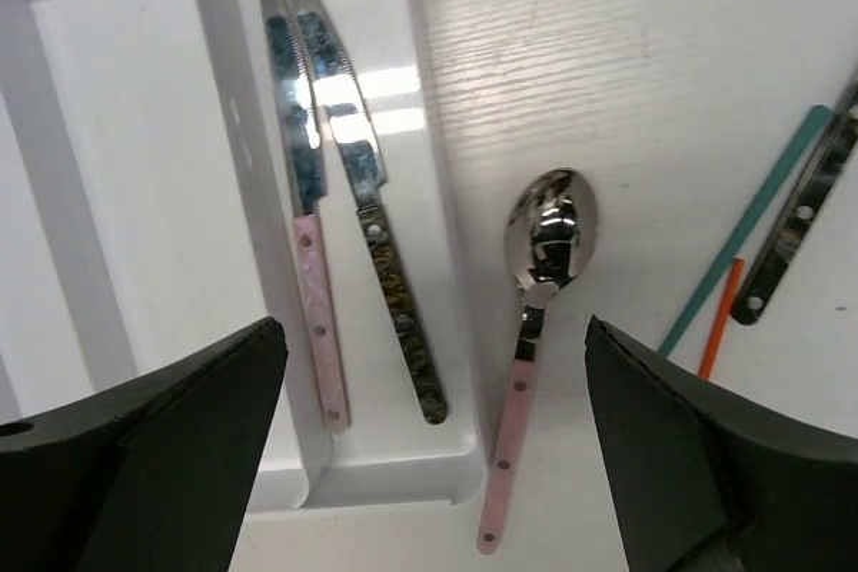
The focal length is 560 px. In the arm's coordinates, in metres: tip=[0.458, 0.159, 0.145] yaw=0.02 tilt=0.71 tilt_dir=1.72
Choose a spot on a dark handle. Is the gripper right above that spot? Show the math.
Dark handle: pixel (379, 238)
Going straight down, the gripper lands at: (473, 257)
Offset right in the image ≈ -0.045 m
Offset up in the image ≈ 0.010 m
Image right, in the arm's axes = (cos(yaw), sin(yaw)) = (cos(0.02), sin(0.02)) = (1.000, 0.020)
Image up, in the arm's axes = (-sin(yaw), cos(yaw)) = (-0.020, 1.000)
Move = offset right × image right + offset up × image up = -0.045 × (1.000, 0.020) + 0.010 × (-0.020, 1.000) = (-0.045, 0.009) m
Goal = tip + move = (0.458, 0.159) + (-0.045, 0.009) = (0.413, 0.168) m
Distance to move = √((-0.045)² + 0.009²) = 0.046 m
Lined up (within 0.02 m)? 0.046 ≥ 0.02, so no
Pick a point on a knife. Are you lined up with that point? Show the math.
Knife: pixel (338, 92)
Going straight down, the gripper lands at: (473, 257)
Offset right in the image ≈ -0.063 m
Offset up in the image ≈ 0.077 m
Image right, in the arm's axes = (cos(yaw), sin(yaw)) = (cos(0.02), sin(0.02)) = (1.000, 0.020)
Image up, in the arm's axes = (-sin(yaw), cos(yaw)) = (-0.020, 1.000)
Move = offset right × image right + offset up × image up = -0.063 × (1.000, 0.020) + 0.077 × (-0.020, 1.000) = (-0.065, 0.076) m
Goal = tip + move = (0.458, 0.159) + (-0.065, 0.076) = (0.393, 0.235) m
Distance to move = √((-0.065)² + 0.076²) = 0.100 m
Lined up (within 0.02 m)? 0.100 ≥ 0.02, so no
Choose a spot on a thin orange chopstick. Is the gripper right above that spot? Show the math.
Thin orange chopstick: pixel (732, 283)
Going straight down, the gripper lands at: (473, 257)
Offset right in the image ≈ 0.123 m
Offset up in the image ≈ -0.009 m
Image right, in the arm's axes = (cos(yaw), sin(yaw)) = (cos(0.02), sin(0.02)) = (1.000, 0.020)
Image up, in the arm's axes = (-sin(yaw), cos(yaw)) = (-0.020, 1.000)
Move = offset right × image right + offset up × image up = 0.123 × (1.000, 0.020) + (-0.009) × (-0.020, 1.000) = (0.123, -0.007) m
Goal = tip + move = (0.458, 0.159) + (0.123, -0.007) = (0.581, 0.152) m
Distance to move = √(0.123² + (-0.007)²) = 0.123 m
Lined up (within 0.02 m)? 0.123 ≥ 0.02, so no
